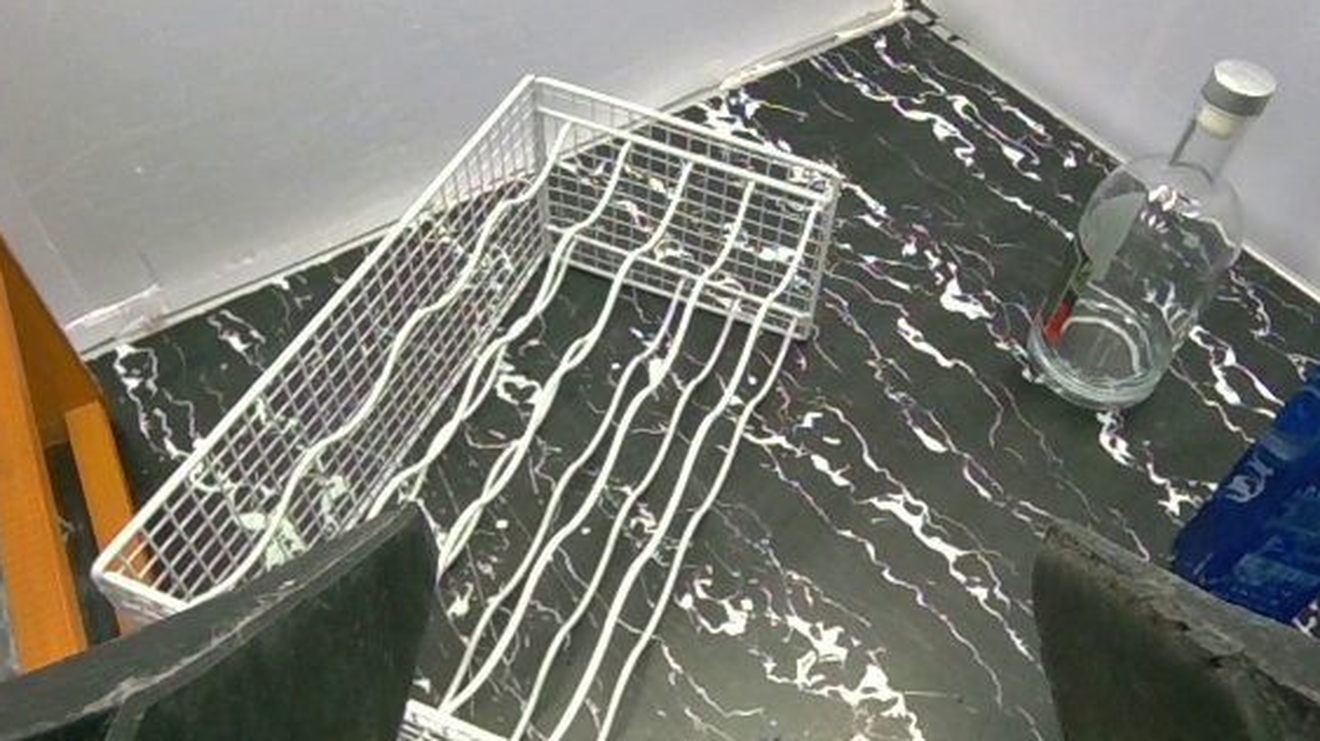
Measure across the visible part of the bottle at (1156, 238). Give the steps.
Physical size ~ 23.1 cm
Opposite edges: (1060, 392), (1263, 68)
Size in pixels = sqrt((1263 - 1060)**2 + (392 - 68)**2) = 382 px
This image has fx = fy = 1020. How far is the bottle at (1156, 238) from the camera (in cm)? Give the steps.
Depth = focal length * physical size / size in pixels = 1020 * 23.1 / 382 = 61.7 cm
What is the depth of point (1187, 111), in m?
0.840
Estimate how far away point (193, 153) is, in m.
0.632
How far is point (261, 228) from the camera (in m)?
0.696
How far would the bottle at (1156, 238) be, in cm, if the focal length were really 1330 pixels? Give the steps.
Depth = focal length * physical size / size in pixels = 1330 * 23.1 / 382 = 80.4 cm
